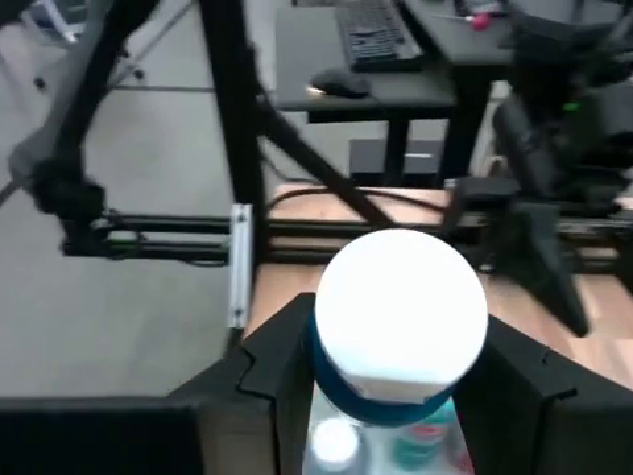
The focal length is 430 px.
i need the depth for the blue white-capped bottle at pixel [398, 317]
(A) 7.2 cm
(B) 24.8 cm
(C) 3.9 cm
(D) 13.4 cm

A

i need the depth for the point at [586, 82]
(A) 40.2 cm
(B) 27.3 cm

B

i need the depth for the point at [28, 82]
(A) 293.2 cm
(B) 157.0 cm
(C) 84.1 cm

A

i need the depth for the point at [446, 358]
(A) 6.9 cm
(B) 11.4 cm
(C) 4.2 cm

A

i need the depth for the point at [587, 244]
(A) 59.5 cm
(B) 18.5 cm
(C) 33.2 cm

A

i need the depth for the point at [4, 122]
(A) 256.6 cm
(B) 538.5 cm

A

